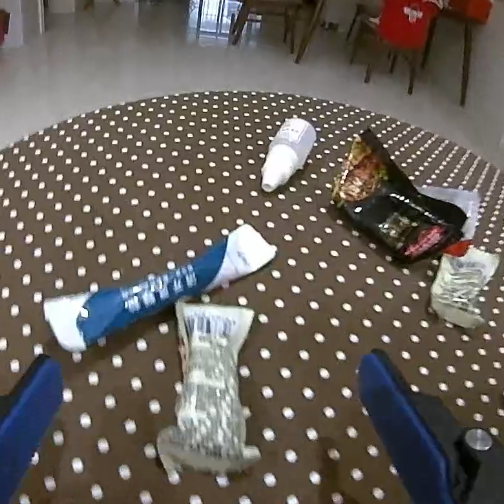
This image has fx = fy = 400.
Query: If the photo were cut vertically halfway between the pale packet located at [464, 284] and the white cone-shaped cup, would the pale packet located at [464, 284] be on the right or left piece?
(A) left (B) right
Result: (B) right
Query: Would it be false to say the white cone-shaped cup is to the left of the pale packet located at [464, 284] from the camera's view?
(A) yes (B) no
Result: (B) no
Query: If the image is read out row by row starting from the top, is the white cone-shaped cup reached after the pale packet located at [464, 284]?
(A) no (B) yes
Result: (A) no
Query: Which of the pale packet located at [464, 284] or the white cone-shaped cup leaves more empty space between itself and the top of the image?
(A) the white cone-shaped cup (B) the pale packet
Result: (B) the pale packet
